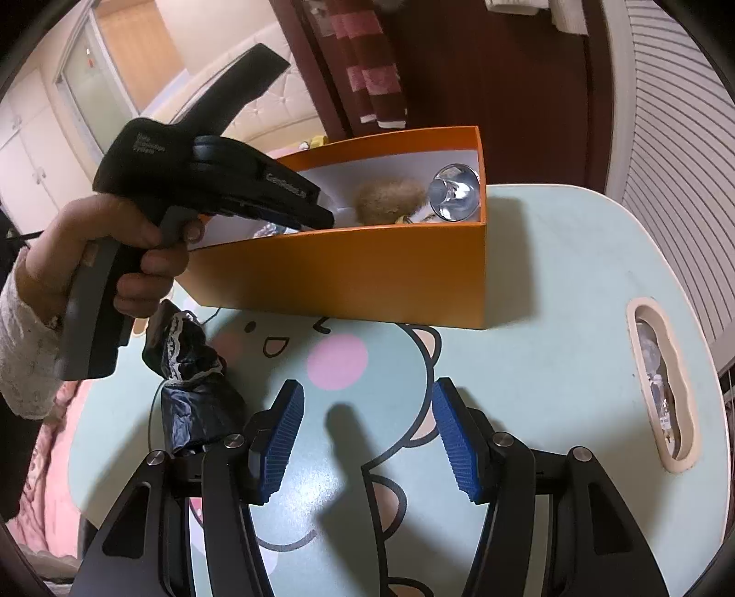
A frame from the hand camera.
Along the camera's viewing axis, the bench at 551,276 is 151 millimeters out.
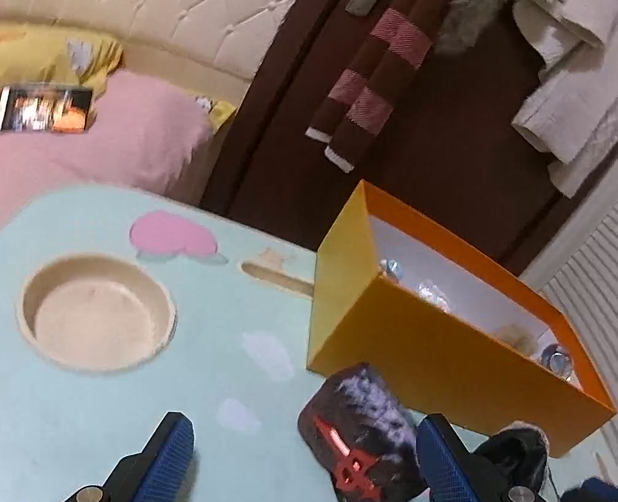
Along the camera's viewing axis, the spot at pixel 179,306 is 177 millimeters out.
